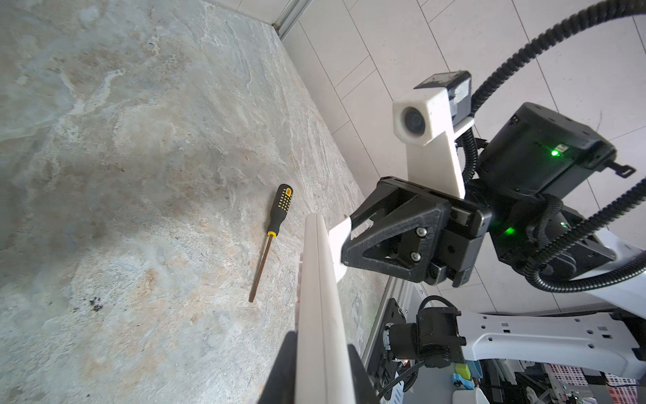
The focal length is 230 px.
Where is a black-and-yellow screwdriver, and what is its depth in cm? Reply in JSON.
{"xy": [283, 194], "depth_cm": 38.6}
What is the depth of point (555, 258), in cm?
21.2
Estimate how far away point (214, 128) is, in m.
0.36
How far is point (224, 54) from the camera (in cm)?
43.6
